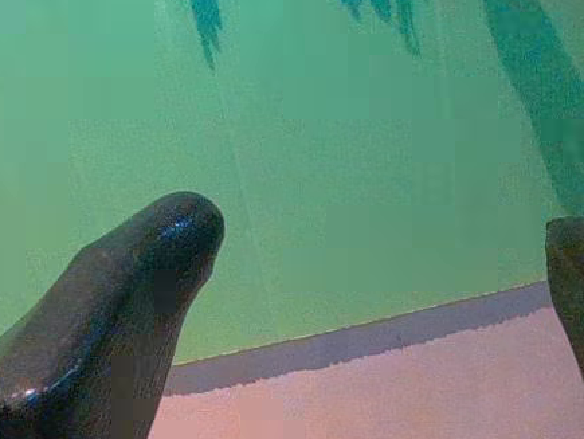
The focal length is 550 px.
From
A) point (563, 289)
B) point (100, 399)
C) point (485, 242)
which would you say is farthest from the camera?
point (485, 242)

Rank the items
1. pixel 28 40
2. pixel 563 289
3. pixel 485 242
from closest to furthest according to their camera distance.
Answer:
pixel 563 289 < pixel 28 40 < pixel 485 242

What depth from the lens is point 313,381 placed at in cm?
34.7

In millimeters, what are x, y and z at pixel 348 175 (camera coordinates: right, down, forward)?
(30, -24, 287)

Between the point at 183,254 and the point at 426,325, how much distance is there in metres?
0.28

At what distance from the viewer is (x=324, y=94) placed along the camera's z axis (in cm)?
26.8

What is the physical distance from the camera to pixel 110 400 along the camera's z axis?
6.9 centimetres

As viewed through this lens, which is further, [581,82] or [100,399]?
[581,82]

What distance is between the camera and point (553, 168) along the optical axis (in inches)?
11.63

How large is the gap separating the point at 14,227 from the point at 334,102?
0.560 ft

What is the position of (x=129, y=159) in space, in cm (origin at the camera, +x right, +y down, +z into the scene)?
(-7.9, -3.0, 27.3)

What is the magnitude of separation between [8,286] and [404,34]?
0.783 ft

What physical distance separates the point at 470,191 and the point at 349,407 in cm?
16.2

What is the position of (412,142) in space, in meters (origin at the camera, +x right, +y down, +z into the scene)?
(0.064, -0.040, 0.283)

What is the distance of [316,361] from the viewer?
34.0 cm

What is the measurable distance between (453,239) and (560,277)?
0.22 m

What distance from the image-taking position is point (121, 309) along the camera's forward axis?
69 millimetres

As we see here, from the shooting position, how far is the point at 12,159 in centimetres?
26.7

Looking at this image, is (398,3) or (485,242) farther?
(485,242)

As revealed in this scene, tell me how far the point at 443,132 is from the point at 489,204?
5.3 cm

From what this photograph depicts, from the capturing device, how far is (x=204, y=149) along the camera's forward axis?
274 millimetres

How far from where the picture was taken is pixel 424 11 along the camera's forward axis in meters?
0.26

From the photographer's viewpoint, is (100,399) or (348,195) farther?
(348,195)
